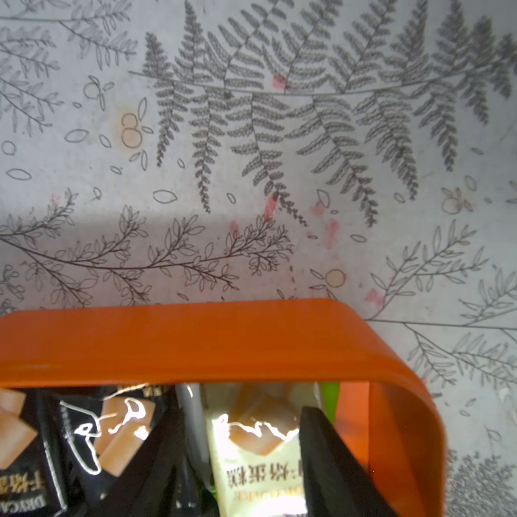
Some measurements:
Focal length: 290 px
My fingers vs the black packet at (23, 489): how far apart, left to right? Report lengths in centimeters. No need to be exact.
Around 9 centimeters left.
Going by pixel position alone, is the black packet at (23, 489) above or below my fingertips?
The black packet at (23, 489) appears below the fingertips in the camera image.
